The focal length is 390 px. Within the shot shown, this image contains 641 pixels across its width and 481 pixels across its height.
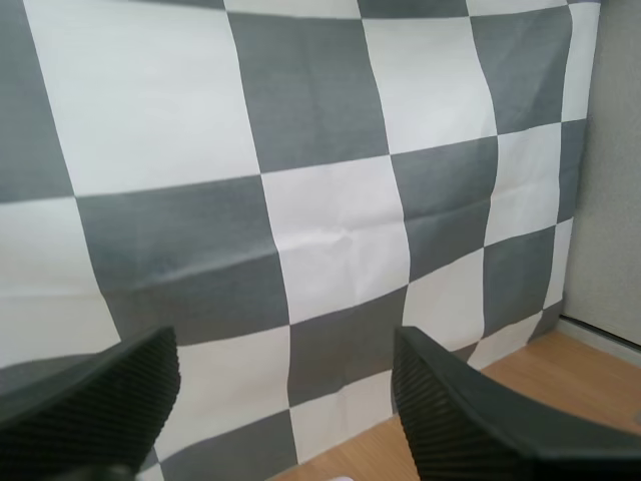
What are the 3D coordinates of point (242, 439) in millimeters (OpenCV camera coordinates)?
(-101, 238, 460)

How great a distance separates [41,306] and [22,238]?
5.8cm

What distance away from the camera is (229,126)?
343mm

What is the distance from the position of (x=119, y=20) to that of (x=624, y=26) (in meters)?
0.632

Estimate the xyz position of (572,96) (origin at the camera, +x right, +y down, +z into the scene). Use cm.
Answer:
(33.6, -19.7, 53.0)

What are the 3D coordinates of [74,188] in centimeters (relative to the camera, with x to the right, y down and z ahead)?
(-19.1, -3.8, 29.1)

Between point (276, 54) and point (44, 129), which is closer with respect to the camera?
point (44, 129)

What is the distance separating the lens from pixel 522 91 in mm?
477

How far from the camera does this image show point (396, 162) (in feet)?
1.382

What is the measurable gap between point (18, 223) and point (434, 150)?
1.279 ft

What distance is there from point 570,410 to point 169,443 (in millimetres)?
532

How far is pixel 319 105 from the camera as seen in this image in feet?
1.251

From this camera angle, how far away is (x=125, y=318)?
1.113 feet

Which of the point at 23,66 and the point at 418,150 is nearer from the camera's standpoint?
the point at 23,66

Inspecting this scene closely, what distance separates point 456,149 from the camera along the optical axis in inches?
17.68

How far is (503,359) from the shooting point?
65.7 cm

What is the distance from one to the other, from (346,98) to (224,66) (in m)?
0.122

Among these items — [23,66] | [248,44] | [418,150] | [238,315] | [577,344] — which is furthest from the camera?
[577,344]

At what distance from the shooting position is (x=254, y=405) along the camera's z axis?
0.455m

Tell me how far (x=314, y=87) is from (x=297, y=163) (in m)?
0.076

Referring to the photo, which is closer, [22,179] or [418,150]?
[22,179]

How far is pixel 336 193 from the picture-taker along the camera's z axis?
39.8 centimetres

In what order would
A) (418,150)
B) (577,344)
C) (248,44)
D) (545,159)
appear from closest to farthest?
(248,44) → (418,150) → (545,159) → (577,344)
